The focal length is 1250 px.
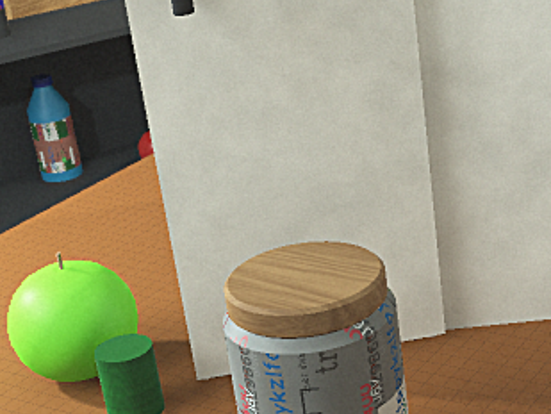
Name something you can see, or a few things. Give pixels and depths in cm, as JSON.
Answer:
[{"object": "jar", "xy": [320, 384], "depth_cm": 57.1}, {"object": "cylinder", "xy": [129, 379], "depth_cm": 71.8}]

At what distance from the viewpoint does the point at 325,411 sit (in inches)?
22.68

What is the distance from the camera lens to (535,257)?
756 millimetres

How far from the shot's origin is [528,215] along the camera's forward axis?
0.745m

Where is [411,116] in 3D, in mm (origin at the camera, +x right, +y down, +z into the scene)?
(78, -52, 714)

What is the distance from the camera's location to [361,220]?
0.734 metres

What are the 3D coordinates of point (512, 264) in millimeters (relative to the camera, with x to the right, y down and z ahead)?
(146, 36, 758)

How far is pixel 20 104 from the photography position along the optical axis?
2001mm

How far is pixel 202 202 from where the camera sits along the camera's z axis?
0.720 m

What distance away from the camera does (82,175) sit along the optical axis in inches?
78.29

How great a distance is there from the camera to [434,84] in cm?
71.8
